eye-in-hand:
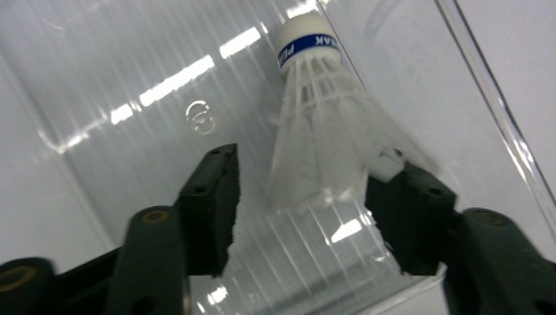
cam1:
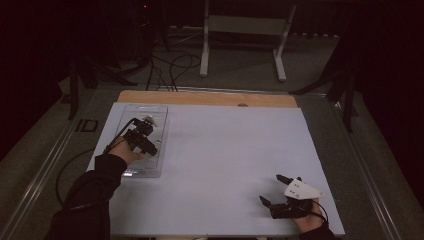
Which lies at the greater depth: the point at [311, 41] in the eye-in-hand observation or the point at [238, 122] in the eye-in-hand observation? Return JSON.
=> {"value": "point at [238, 122] in the eye-in-hand observation"}
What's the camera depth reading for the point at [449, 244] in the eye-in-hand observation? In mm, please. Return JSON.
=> {"value_mm": 72}
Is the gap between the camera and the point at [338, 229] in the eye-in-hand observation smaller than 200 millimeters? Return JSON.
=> {"value": true}
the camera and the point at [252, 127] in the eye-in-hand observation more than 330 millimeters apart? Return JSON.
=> {"value": false}
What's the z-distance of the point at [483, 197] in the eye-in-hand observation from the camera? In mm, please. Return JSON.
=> {"value_mm": 138}
